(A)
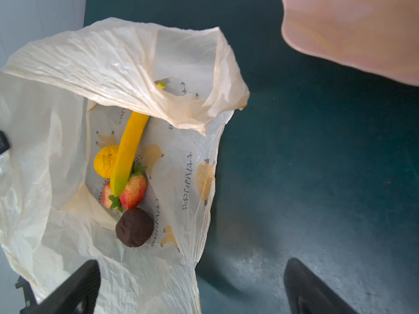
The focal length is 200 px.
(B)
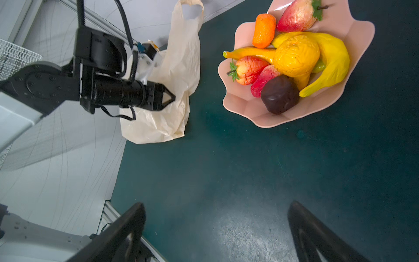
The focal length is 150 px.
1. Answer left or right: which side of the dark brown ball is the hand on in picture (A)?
right
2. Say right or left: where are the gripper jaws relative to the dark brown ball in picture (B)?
left
